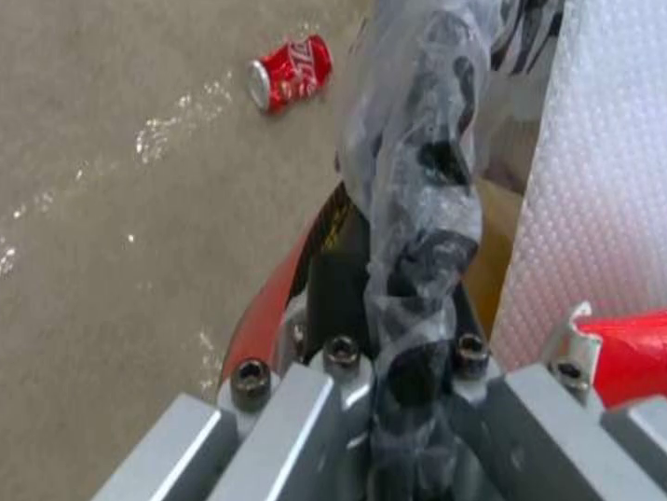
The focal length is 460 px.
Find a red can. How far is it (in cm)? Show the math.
Position in the image: (290, 72)
Edge pixels: (251, 94), (330, 52)
Apparent span = sqrt((330 - 251)^2 + (94 - 52)^2) = 89 px
Actual span: about 12.6 cm
Depth = focal length * actual span / apparent span = 460 * 12.6 / 89 = 65.1 cm
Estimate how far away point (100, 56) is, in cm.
57.7
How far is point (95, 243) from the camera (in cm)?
48.8
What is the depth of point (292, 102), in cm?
66.9
